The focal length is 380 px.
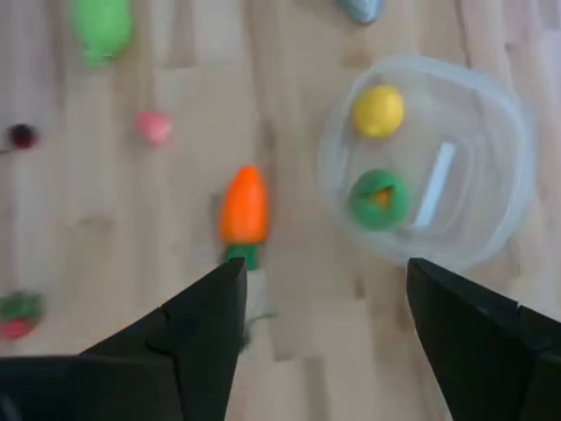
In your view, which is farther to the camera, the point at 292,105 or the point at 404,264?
the point at 292,105

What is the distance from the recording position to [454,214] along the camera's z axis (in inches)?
13.65

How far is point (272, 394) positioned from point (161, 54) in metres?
0.334

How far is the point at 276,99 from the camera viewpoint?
368 millimetres

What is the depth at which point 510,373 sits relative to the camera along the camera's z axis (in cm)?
6.4

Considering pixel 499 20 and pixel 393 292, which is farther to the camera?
pixel 499 20

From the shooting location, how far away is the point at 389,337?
1.095 ft

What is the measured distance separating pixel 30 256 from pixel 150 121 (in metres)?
0.162

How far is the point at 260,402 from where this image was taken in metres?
0.331

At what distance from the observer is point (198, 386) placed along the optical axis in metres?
0.067

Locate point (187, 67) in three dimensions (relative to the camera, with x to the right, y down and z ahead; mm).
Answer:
(-90, -139, 375)

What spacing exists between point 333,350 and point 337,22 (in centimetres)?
31.4

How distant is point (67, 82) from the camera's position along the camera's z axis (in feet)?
1.232

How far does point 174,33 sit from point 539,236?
401 millimetres

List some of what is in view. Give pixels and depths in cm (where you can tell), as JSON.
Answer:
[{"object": "clear round tupperware", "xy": [478, 176]}, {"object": "yellow lemon", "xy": [379, 108], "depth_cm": 31.8}]

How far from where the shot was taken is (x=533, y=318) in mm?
69

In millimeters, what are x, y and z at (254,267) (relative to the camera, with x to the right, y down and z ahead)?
(-23, 50, 340)
